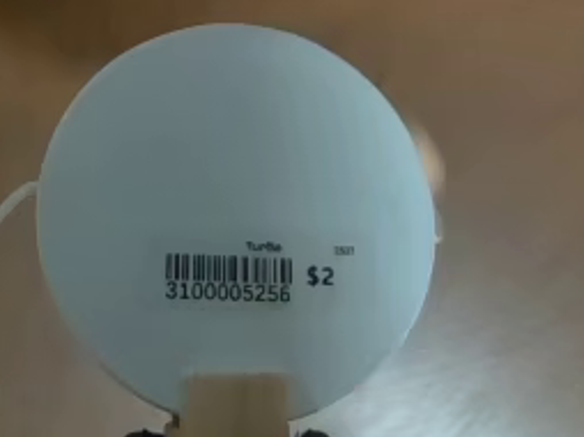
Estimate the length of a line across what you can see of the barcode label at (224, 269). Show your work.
Actual size ≈ 1.5 cm
Edges: (166, 267), (290, 272)
Size in the image = √((290 - 166)² + (272 - 267)²) = 124 px
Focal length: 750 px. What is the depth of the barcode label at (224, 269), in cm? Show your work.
Depth = focal length × actual size / size in the image = 750 × 1.5 / 124 = 9.1 cm
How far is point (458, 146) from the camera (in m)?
0.208
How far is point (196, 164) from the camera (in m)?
0.090
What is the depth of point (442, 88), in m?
0.205
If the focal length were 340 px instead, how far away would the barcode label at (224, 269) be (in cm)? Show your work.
Depth = focal length × actual size / size in the image = 340 × 1.5 / 124 = 4.1 cm
